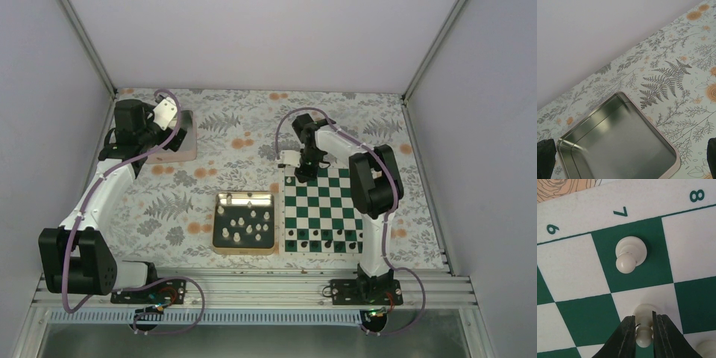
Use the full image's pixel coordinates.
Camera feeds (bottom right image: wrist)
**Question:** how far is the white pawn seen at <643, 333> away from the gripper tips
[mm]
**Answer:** 10 mm

